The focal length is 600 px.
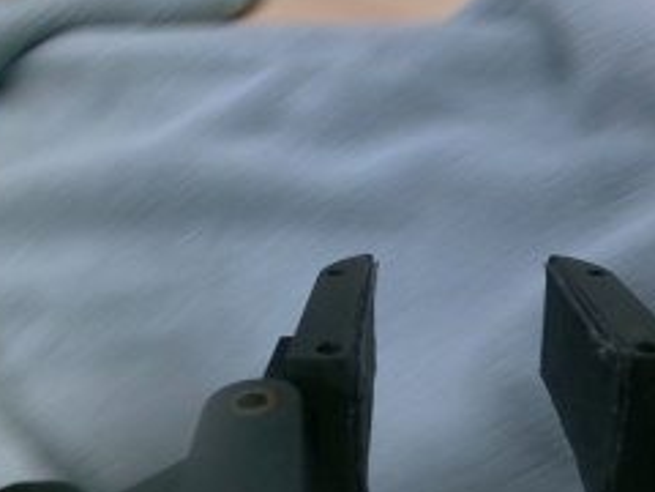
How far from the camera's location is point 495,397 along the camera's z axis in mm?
171

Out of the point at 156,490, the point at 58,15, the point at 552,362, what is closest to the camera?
the point at 156,490

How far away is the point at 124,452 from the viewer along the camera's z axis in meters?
0.207

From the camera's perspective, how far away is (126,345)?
234 millimetres

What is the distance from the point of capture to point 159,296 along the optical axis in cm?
24.3

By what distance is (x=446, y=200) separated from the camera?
0.727 feet

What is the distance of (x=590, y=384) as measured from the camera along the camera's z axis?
7.8cm

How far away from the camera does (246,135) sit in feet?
0.920

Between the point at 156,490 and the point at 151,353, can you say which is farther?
the point at 151,353

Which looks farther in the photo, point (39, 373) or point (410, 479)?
point (39, 373)

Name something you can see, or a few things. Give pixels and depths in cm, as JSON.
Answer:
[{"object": "fabric", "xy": [514, 116], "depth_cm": 23.9}]

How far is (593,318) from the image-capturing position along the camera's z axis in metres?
0.079

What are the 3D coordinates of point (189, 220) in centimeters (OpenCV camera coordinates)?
(-5.7, -1.1, 26.1)

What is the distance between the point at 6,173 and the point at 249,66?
130mm

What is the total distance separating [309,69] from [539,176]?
13.1 cm

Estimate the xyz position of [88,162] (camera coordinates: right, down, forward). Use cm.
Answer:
(-11.1, -3.9, 30.0)

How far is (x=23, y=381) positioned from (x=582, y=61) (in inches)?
10.04

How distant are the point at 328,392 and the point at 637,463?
0.132ft
